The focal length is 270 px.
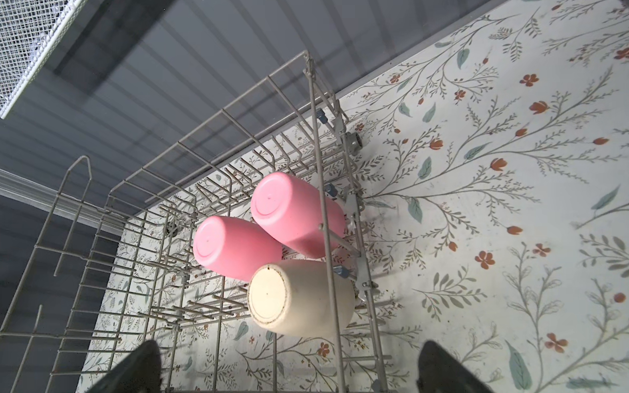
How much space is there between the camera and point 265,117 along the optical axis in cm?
59.1

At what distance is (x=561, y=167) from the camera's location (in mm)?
298

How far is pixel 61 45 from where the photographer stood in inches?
16.48

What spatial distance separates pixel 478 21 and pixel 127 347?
0.88 meters

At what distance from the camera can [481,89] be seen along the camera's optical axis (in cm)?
37.6

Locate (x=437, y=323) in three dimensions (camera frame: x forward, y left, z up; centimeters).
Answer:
(29.4, -12.7, -12.6)

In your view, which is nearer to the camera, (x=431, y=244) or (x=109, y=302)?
(x=431, y=244)

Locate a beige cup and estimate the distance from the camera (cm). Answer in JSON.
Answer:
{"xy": [294, 299], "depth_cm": 22.5}

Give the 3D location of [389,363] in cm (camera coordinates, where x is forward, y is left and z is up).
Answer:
(30.0, -8.0, -17.1)

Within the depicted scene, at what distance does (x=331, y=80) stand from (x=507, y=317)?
439 mm

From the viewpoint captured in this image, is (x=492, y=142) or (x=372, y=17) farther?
(x=372, y=17)

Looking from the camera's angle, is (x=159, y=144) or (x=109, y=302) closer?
(x=159, y=144)

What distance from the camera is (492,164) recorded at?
0.33 m

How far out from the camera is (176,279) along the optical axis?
56.5 cm

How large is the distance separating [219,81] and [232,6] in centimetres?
13.2

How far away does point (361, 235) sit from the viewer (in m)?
0.29

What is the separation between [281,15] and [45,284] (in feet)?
2.88

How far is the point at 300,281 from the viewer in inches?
9.28
